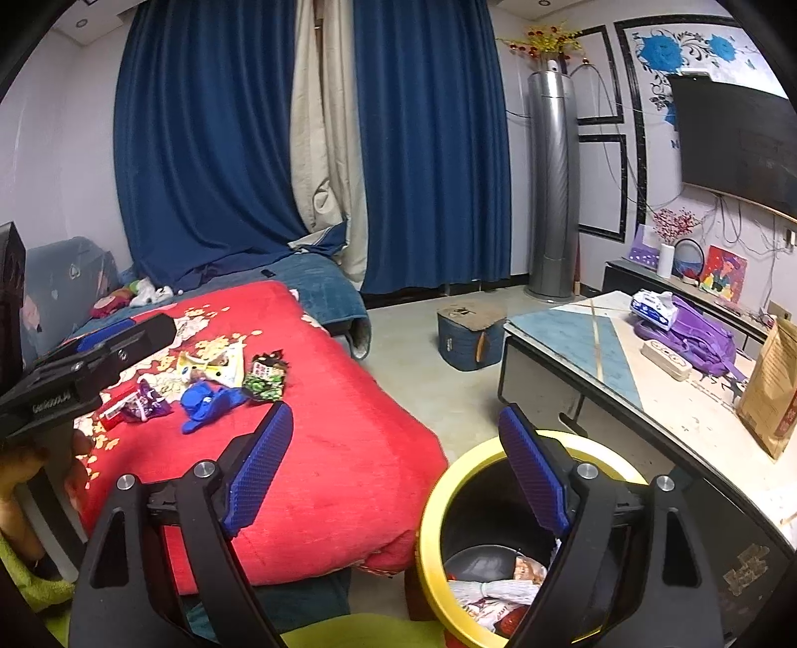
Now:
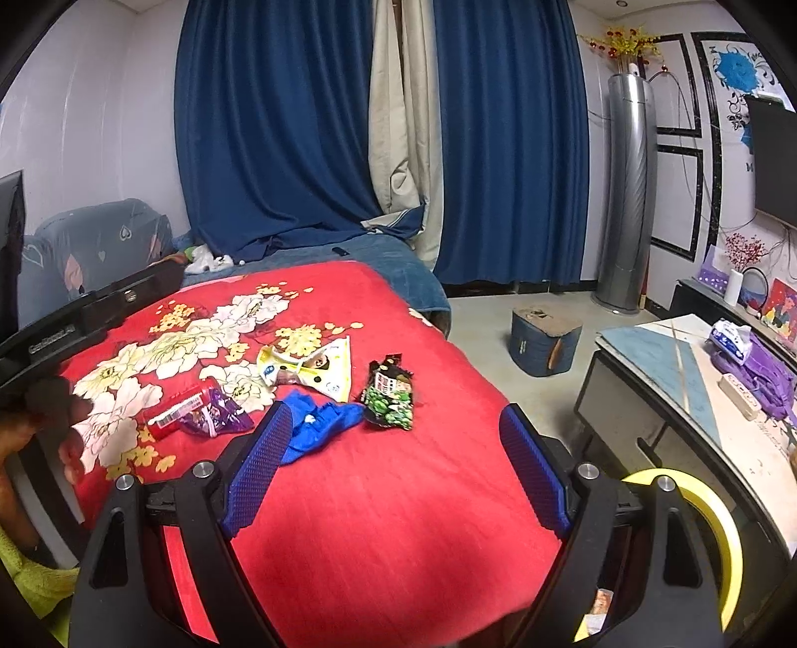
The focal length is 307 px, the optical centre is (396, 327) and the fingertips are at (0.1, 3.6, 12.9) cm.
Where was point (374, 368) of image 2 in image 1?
[255, 360]
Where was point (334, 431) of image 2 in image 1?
[223, 407]
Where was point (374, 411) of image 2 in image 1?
[252, 390]
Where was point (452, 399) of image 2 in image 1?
[317, 379]
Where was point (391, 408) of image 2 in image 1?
[266, 388]
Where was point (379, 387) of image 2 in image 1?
[257, 373]
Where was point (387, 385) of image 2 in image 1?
[264, 371]
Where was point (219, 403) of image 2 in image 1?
[147, 394]
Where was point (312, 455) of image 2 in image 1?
[208, 424]
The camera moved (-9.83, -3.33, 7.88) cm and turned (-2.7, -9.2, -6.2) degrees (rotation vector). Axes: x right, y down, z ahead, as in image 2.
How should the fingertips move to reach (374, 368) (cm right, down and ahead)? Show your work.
Same point in image 1: (255, 360)
Lens distortion: too large to triangulate
Estimated depth ≈ 31.0 cm
Right of the camera = (x - centre x) * depth / focal length = (374 - 396) * 31.0 / 307 = -2.2 cm
Down from the camera = (y - centre y) * depth / focal length = (368 - 327) * 31.0 / 307 = 4.1 cm
From the fingertips = (right, down, depth) - fingertips = (-2.2, 4.1, 31.0) - (0.1, 3.6, 12.9) = (-2.3, 0.5, 18.1) cm
Is that point where the fingertips would close? no
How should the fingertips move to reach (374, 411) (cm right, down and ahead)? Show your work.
Same point in image 1: (252, 390)
Lens distortion: too large to triangulate
Estimated depth ≈ 26.5 cm
Right of the camera ≈ -1.9 cm
Down from the camera ≈ 7.5 cm
From the fingertips = (right, down, depth) - fingertips = (-1.9, 7.5, 26.5) - (0.1, 3.6, 12.9) = (-2.0, 3.9, 13.6) cm
Is that point where the fingertips would close? no
